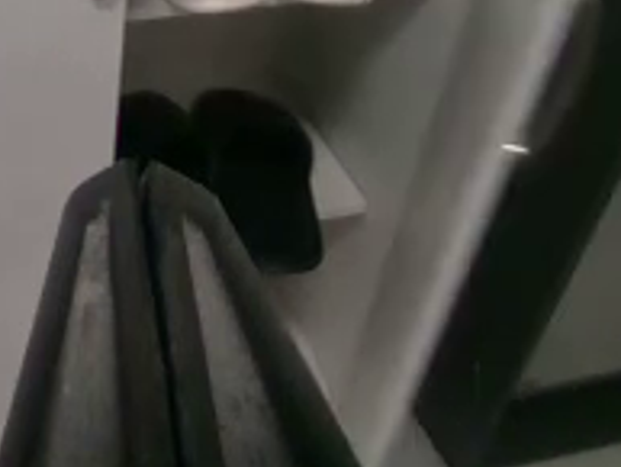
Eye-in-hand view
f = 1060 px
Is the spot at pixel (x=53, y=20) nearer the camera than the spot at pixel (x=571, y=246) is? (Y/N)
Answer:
Y
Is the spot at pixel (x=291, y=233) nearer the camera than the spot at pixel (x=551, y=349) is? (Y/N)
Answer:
Y
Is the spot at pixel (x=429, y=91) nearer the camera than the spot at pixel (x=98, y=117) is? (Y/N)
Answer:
N
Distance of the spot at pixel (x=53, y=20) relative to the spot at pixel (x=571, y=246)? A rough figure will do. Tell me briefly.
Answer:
486 mm
